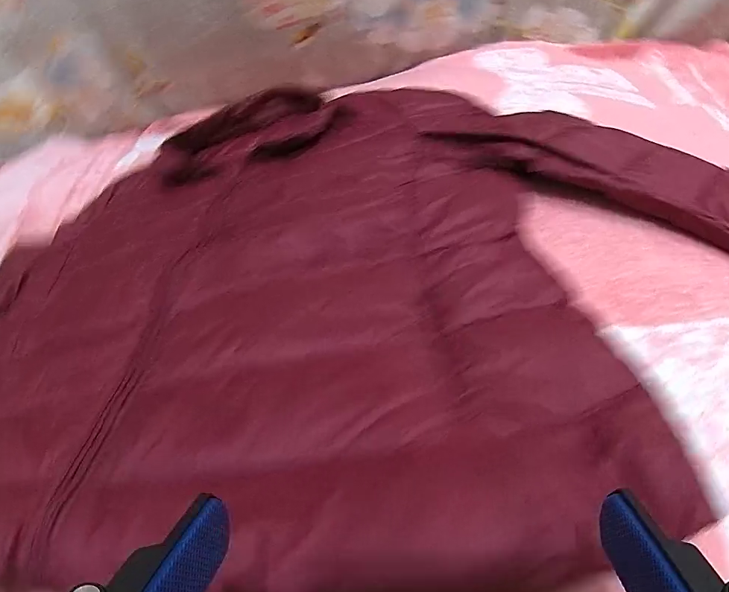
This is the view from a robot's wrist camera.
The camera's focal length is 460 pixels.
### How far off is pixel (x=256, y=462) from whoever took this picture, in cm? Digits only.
16.6

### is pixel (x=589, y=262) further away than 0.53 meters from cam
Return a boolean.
false

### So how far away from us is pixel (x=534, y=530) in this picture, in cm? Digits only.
11.8

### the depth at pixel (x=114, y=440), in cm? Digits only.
19.3

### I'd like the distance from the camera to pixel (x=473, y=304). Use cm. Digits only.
21.9

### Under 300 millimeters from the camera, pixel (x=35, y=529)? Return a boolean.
true

